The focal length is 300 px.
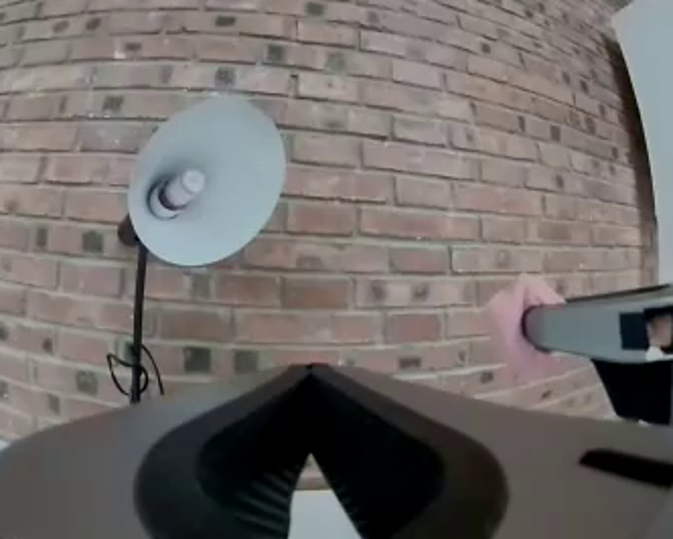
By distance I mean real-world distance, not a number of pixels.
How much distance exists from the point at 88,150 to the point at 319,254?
0.43 metres

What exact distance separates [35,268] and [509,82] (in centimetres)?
102.4

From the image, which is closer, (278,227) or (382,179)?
(278,227)

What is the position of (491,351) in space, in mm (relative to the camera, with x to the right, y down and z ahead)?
(306, 168, 582)

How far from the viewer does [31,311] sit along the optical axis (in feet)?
1.25

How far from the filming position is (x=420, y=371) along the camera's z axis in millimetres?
546

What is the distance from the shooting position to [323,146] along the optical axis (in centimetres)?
48.1

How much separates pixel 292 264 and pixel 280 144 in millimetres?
249

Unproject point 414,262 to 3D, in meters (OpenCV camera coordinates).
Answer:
(0.136, -0.011, 0.531)

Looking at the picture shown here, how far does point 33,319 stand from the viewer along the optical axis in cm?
38.2

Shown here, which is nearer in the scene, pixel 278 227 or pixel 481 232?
pixel 278 227

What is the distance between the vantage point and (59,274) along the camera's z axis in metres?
0.39

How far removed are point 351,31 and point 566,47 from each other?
68.6cm

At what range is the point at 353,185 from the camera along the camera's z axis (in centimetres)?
49.7

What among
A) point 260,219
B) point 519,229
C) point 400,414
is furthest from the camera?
point 519,229

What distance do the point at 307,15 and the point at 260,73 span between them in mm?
167

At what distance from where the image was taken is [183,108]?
1.377 ft

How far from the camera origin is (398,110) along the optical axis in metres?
0.51

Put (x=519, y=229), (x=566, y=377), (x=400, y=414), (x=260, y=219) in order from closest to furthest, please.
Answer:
(x=400, y=414)
(x=260, y=219)
(x=519, y=229)
(x=566, y=377)

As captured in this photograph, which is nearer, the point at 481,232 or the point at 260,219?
the point at 260,219

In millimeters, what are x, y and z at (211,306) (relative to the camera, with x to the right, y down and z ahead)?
(-192, 62, 455)

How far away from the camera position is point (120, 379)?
1.396 feet

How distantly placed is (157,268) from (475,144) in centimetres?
62.3
